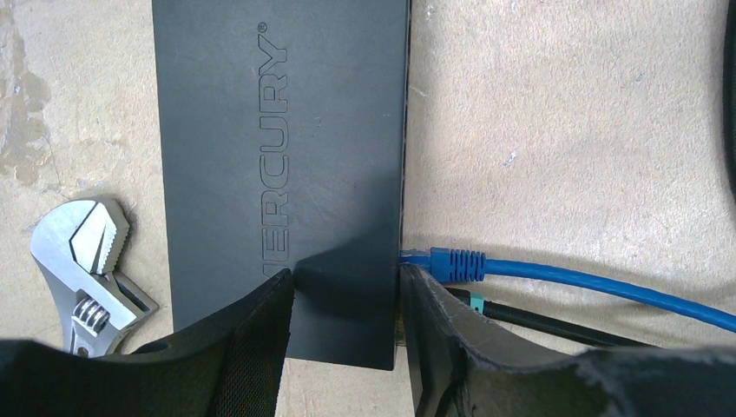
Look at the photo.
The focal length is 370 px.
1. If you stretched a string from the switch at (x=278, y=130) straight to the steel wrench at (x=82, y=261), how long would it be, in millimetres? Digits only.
126
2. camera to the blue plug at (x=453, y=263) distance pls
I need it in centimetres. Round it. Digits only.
15
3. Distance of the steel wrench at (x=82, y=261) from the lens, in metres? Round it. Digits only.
0.18
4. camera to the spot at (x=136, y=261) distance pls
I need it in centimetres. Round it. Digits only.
19
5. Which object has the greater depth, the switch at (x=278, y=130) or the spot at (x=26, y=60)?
spot at (x=26, y=60)
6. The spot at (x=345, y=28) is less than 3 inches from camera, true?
no
